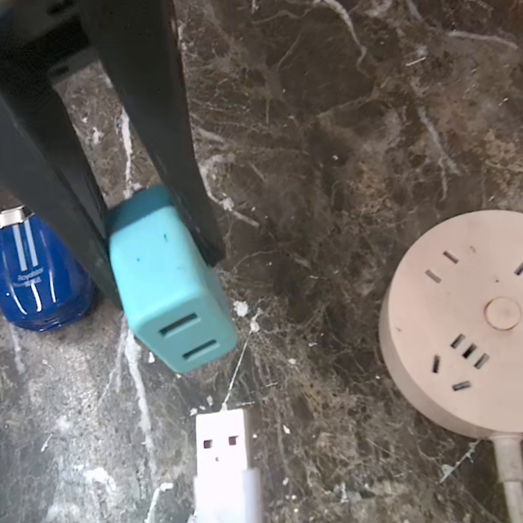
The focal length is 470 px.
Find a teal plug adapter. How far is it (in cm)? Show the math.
Pixel: (173, 297)
Opposite edges: (121, 303), (204, 261)
Size in pixels = sqrt((204 - 121)^2 + (303 - 261)^2) = 93 px
Real size: about 2.7 cm
Depth = focal length * real size / size in pixels = 470 * 2.7 / 93 = 13.6 cm
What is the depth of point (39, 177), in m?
0.127
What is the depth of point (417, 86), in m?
0.288
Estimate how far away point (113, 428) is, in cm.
25.8
